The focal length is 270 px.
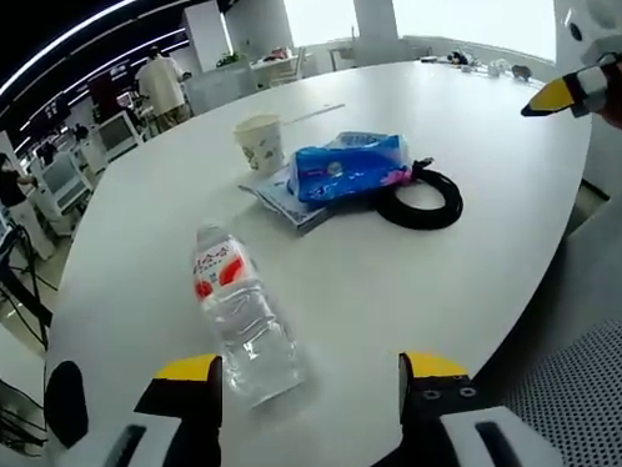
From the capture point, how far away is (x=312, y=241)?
267 millimetres

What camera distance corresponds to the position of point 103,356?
19.4 cm

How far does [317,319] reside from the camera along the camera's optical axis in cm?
20.0

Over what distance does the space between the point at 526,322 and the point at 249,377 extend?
215 millimetres

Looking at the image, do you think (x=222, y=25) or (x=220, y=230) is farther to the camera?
(x=222, y=25)

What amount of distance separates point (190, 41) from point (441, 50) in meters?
5.038

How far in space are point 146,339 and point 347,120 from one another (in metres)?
0.530

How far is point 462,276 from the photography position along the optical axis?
0.199m

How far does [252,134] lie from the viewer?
1.116ft

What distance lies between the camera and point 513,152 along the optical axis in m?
0.337

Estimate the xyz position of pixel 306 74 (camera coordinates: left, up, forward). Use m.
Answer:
(0.058, 2.140, 3.086)

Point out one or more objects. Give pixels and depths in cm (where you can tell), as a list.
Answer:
- black cable (417, 199)
- clear bottle (242, 322)
- cream cup (259, 141): 34.9 cm
- tabletop (490, 194): 27.1 cm
- bright blue packet (346, 164): 30.7 cm

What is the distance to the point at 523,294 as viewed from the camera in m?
0.169

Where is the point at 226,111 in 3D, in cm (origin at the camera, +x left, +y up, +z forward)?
(30.7, 44.6, 85.8)

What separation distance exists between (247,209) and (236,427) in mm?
258

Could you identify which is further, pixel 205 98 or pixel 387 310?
pixel 205 98

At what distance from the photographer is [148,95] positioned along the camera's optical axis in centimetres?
208.5

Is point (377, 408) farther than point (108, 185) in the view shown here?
No
